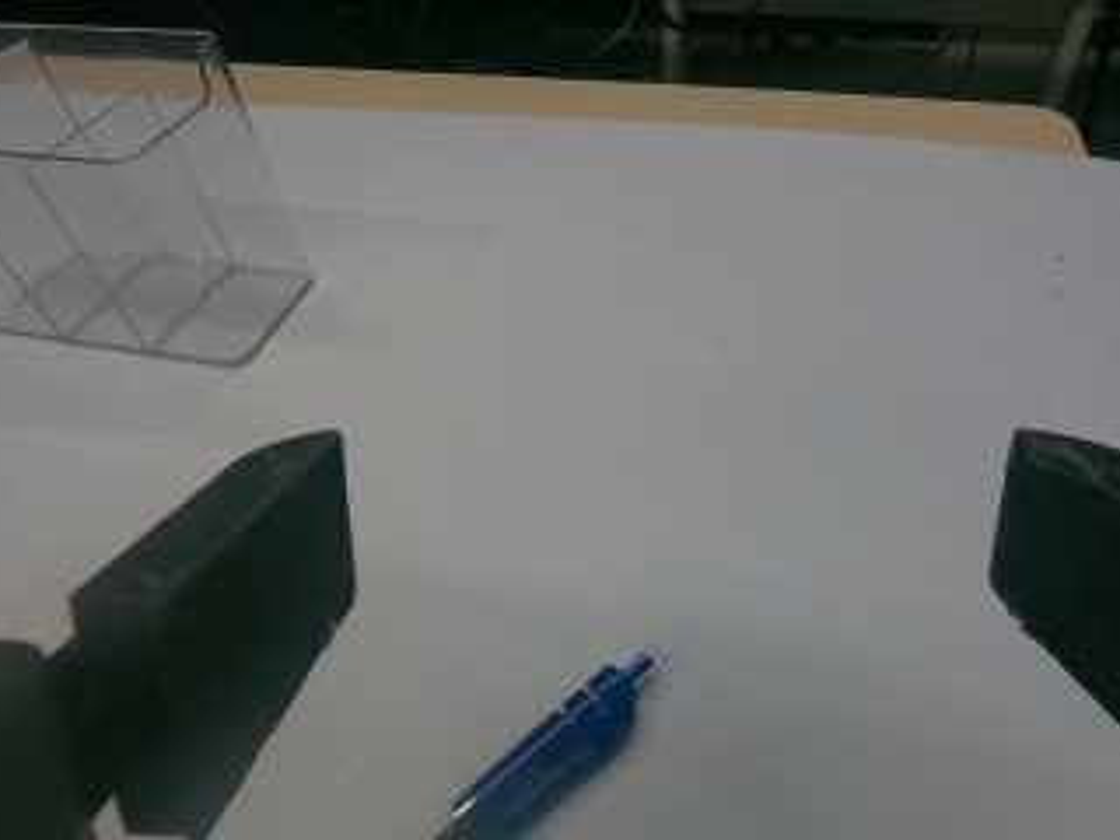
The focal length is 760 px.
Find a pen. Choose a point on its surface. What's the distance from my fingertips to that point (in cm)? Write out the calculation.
Where the fingertips would meet: pixel (660, 463), depth ≈ 11.2 cm
Pen: pixel (561, 750), depth ≈ 17.7 cm
Ahead = object depth - fingertip depth = 17.7 - 11.2 = 6.5 cm
Right of the fingertips ≈ -1.8 cm
Down from the fingertips ≈ 7.1 cm
Straight-line distance = √(ahead² + right² + down²) = √(6.5² + (-1.8)² + 7.1²) = 9.8 cm
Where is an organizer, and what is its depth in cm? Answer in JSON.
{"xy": [106, 194], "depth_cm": 23.4}
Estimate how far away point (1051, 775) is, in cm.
17.5
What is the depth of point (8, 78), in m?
0.277
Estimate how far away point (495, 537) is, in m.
0.230
